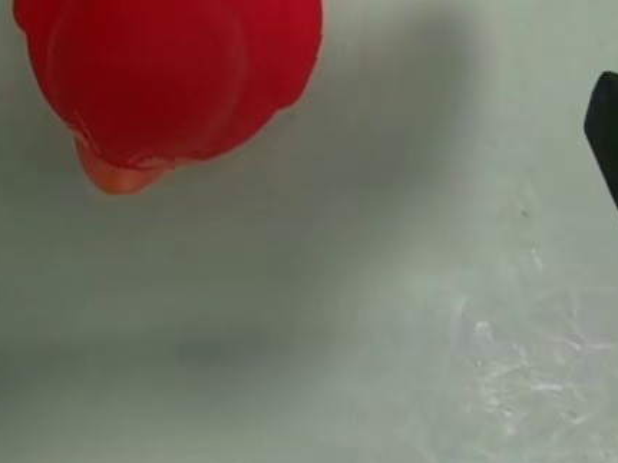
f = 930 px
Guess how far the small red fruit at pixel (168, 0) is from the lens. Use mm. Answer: 117 mm
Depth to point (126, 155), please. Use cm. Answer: 12.0 cm
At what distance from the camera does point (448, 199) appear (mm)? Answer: 165 mm
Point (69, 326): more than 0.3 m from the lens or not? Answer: no
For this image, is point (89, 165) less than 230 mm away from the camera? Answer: yes
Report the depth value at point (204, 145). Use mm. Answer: 126 mm
